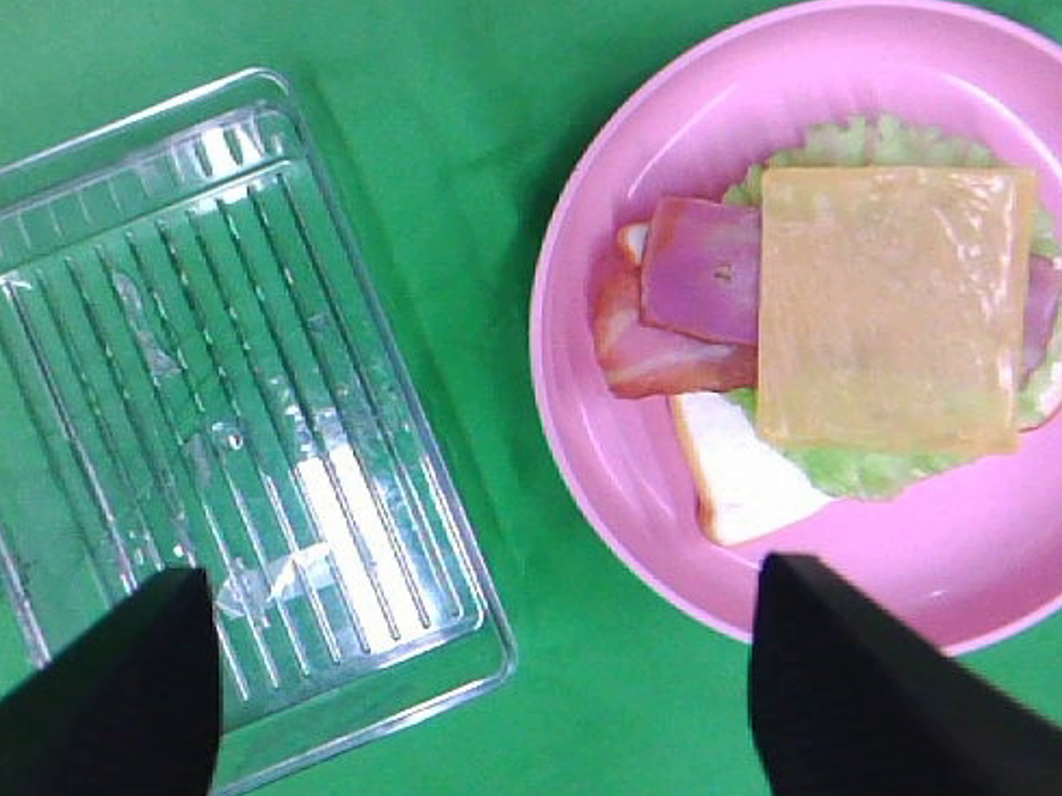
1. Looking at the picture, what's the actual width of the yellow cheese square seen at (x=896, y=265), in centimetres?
7.9 centimetres
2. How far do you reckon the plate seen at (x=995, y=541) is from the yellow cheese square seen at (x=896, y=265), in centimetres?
10.2 centimetres
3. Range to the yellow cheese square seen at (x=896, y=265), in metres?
0.332 metres
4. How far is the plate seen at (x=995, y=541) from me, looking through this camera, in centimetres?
35.8 centimetres
